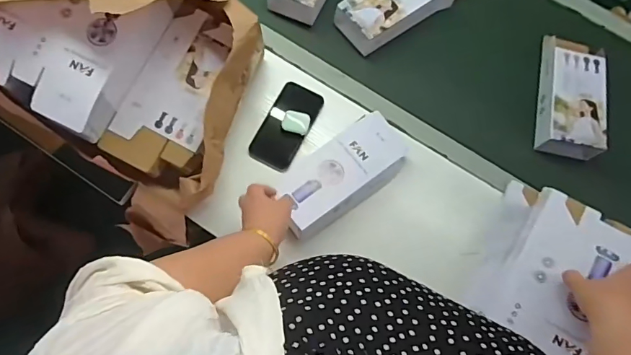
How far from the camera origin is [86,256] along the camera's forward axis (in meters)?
1.184

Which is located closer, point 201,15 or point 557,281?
point 557,281

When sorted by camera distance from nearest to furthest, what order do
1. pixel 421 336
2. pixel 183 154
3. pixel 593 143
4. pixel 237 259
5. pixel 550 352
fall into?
pixel 421 336 → pixel 237 259 → pixel 550 352 → pixel 183 154 → pixel 593 143

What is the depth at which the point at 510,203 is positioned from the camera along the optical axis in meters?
0.792

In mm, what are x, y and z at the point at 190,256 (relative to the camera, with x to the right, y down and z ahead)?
(-138, 87, 461)

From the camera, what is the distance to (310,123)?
2.579 feet

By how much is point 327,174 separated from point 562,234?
1.153ft

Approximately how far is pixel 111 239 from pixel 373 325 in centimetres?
108.8

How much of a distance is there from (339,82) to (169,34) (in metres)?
0.310

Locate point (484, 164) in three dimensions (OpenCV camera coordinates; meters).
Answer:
(0.293, -0.021, 0.799)

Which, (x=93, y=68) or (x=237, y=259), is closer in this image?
(x=237, y=259)

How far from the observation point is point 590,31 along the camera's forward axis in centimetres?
91.2

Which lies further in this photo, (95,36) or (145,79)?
(145,79)

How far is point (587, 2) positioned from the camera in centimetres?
93.0

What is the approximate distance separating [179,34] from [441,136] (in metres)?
0.487

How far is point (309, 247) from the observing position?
28.22 inches

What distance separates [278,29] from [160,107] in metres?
0.297

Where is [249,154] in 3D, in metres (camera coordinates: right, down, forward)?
(-0.121, -0.040, 0.763)

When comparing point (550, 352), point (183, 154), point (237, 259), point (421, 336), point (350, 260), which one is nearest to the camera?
point (421, 336)

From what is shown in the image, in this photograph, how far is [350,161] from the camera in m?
0.731

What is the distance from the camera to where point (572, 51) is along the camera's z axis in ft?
2.741

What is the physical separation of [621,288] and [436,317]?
357 mm

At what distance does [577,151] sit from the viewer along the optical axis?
81.4 centimetres
